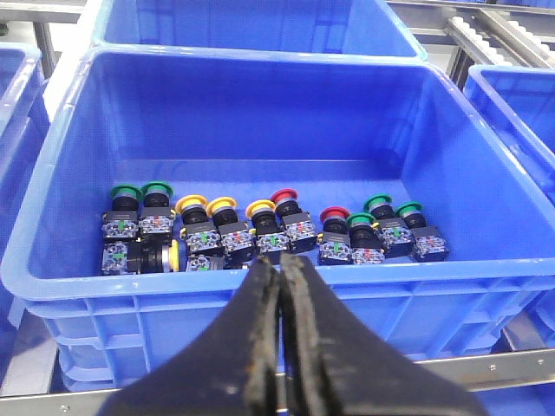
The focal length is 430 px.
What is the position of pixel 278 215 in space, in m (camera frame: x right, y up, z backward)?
(0.001, -0.031, -0.519)

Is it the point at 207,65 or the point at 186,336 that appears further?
the point at 207,65

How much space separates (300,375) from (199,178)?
0.507 meters

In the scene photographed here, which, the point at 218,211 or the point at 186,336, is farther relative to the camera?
the point at 218,211

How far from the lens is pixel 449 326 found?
0.378 meters

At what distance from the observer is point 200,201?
50.3 centimetres

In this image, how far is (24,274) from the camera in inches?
10.46

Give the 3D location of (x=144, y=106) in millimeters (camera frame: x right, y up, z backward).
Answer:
(-163, 102, -523)

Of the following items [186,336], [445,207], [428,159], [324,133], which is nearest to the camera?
[186,336]

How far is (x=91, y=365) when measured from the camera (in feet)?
1.126

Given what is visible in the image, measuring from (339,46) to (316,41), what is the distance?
4.7 centimetres

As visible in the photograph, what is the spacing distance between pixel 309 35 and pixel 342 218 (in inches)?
16.78

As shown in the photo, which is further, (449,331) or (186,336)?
(449,331)

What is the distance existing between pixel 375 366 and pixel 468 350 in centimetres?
41.4

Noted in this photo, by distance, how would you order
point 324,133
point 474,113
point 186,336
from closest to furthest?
1. point 186,336
2. point 474,113
3. point 324,133

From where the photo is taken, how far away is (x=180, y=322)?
312mm

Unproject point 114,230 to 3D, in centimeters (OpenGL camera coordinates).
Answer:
(-17.3, -4.2, -45.5)

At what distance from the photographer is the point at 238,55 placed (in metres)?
0.503

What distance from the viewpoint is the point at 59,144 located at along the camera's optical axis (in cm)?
35.4

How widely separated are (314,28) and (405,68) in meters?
0.299

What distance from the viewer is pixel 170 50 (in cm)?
48.9

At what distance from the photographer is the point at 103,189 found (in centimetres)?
48.6

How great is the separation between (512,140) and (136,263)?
42.4cm
